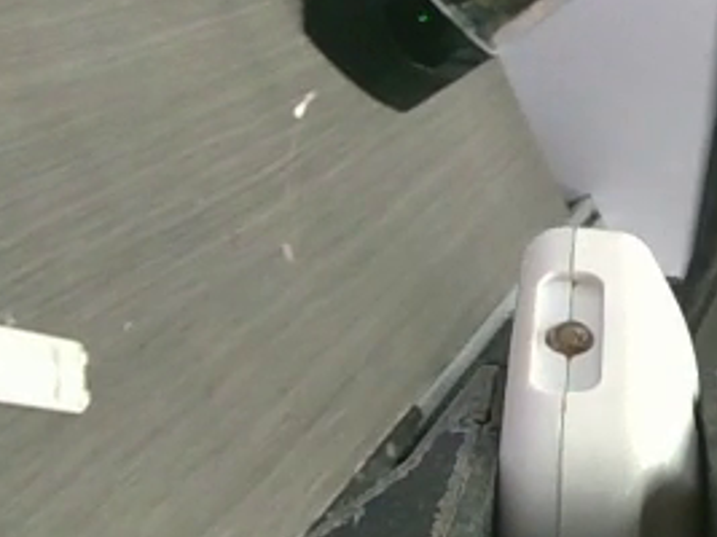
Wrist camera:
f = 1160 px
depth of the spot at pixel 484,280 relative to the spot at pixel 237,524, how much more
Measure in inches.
9.6 inches
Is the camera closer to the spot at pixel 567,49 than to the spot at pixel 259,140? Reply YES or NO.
NO
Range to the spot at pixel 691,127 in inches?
33.0 inches
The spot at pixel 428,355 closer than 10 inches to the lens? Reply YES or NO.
NO
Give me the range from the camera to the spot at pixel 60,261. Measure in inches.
16.8 inches
